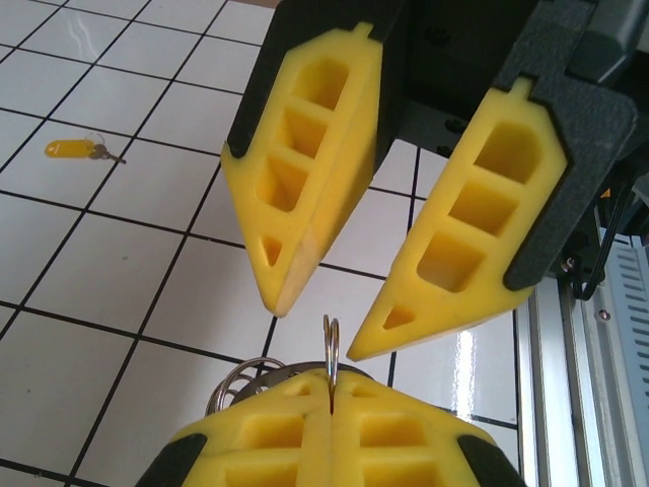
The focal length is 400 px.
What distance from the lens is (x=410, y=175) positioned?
0.42m

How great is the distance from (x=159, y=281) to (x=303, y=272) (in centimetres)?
27.4

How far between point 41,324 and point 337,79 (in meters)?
0.33

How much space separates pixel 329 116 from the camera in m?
0.09

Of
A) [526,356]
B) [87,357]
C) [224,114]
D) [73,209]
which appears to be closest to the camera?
[87,357]

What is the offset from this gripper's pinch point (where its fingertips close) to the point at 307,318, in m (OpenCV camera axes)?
(-0.014, 0.026, 0.238)

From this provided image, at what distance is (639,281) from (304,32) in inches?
16.68

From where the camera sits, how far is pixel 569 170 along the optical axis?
0.07 m

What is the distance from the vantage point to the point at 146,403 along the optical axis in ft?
0.95

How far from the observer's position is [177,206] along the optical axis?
1.249ft

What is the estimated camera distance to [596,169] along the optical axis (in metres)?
0.07

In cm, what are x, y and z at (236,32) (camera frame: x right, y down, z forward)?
(-11.5, -28.6, 53.6)

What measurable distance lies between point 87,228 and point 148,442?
197 mm

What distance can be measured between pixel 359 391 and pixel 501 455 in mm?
29

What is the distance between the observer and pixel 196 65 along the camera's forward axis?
493 mm

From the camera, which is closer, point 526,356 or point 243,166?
point 243,166

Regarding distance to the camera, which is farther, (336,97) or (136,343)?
(136,343)

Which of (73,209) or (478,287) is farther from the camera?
(73,209)

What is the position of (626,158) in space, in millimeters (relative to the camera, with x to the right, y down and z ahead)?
(235, -67, 307)

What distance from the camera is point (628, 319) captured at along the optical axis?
1.156ft

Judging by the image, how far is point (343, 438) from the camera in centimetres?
6.3

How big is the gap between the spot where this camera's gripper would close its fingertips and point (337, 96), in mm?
69

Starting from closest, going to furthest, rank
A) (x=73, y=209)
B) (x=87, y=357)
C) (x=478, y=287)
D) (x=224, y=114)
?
(x=478, y=287), (x=87, y=357), (x=73, y=209), (x=224, y=114)

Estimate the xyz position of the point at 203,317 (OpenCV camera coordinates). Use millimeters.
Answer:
(-97, 58, 326)

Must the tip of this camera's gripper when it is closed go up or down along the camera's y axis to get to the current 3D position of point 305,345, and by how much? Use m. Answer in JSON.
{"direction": "down", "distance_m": 0.045}

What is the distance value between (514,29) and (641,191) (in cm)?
45.9

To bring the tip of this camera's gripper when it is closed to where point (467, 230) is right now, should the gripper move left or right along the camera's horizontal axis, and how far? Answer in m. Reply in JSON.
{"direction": "right", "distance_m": 0.027}
